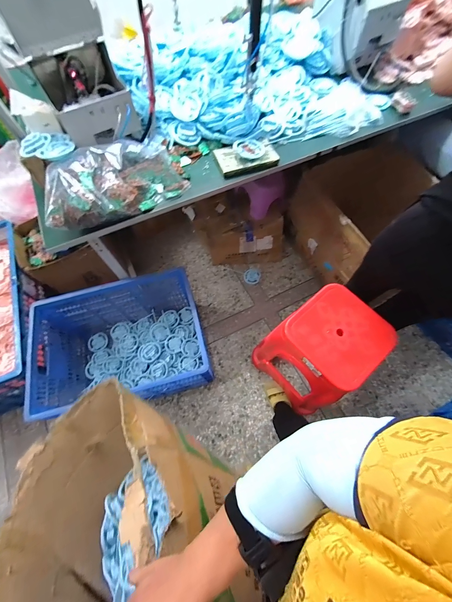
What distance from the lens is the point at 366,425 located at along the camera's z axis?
10.40 inches

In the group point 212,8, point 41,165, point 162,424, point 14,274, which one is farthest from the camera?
point 212,8

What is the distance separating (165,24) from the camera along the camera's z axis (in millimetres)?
1191

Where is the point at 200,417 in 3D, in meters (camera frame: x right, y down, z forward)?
(-0.126, 0.588, 1.223)

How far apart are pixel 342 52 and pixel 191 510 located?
1619 millimetres

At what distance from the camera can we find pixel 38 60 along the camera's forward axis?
0.654 meters

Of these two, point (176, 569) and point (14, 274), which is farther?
point (14, 274)

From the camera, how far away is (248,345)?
138.3cm

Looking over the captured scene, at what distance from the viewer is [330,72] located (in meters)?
1.127

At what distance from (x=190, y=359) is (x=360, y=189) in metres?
1.513

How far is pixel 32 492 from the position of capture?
20.45 inches

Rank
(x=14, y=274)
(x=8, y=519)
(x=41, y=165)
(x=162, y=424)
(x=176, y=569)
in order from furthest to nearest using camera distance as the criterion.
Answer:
(x=14, y=274), (x=41, y=165), (x=162, y=424), (x=8, y=519), (x=176, y=569)

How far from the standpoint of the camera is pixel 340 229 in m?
1.118

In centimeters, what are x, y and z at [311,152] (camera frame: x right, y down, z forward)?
(32.5, -56.4, 92.6)

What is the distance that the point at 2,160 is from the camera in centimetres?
125.1

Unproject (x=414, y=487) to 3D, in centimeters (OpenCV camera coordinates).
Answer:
(12.4, 12.3, 16.1)

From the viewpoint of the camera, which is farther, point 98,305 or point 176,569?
point 98,305

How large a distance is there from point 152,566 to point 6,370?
1264 mm

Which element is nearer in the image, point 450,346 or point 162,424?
point 162,424

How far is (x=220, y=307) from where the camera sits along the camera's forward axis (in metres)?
1.482

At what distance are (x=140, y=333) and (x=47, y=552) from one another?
925 millimetres

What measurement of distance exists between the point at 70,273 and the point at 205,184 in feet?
3.087

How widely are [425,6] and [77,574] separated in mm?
2229
